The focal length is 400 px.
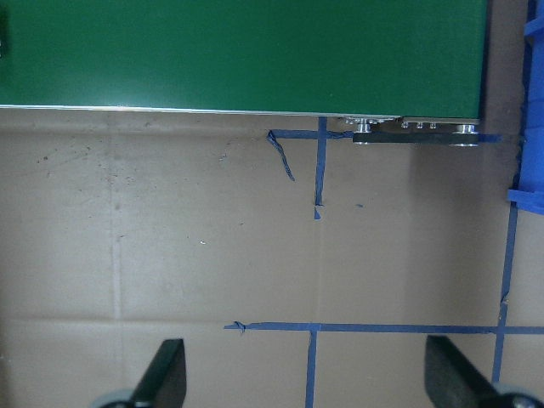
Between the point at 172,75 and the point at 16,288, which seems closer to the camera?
the point at 172,75

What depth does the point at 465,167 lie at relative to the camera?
0.474 m

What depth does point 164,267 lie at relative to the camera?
0.489m

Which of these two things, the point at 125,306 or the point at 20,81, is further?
the point at 125,306

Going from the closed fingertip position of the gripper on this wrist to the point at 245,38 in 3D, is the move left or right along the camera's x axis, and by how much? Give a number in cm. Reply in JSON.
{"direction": "left", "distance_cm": 4.0}

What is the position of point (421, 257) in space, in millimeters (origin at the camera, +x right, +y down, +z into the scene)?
(182, 67, 488)

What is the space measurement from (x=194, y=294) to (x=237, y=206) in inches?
4.85

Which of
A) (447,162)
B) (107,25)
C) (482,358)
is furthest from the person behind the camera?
(482,358)

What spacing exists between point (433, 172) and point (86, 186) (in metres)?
0.418

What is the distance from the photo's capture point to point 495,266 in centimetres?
49.0

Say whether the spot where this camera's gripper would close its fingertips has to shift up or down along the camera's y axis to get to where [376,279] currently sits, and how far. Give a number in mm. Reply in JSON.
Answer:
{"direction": "down", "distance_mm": 36}

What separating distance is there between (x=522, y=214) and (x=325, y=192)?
0.243m

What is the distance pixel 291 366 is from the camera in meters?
0.505

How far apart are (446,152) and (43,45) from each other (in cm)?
45.3

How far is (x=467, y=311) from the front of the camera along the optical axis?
49.7 cm

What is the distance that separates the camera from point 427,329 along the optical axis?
0.499 meters

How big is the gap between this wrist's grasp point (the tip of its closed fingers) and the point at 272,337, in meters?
0.358

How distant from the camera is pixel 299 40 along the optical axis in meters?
0.389

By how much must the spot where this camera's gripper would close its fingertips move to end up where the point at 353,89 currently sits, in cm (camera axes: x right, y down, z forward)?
(6.7, -17.2, 23.3)

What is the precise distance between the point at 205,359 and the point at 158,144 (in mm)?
277

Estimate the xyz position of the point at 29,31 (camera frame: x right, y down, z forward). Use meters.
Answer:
(-0.243, -0.172, 0.389)

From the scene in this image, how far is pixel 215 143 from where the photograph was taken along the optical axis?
470 mm

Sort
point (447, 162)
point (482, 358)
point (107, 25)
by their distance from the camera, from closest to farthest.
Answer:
point (107, 25), point (447, 162), point (482, 358)

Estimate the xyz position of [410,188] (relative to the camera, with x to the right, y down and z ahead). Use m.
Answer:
(0.166, -0.019, 0.477)

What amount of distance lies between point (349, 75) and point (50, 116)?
1.140 ft

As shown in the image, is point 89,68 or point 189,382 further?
point 189,382

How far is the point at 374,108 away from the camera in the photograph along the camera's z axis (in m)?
0.395
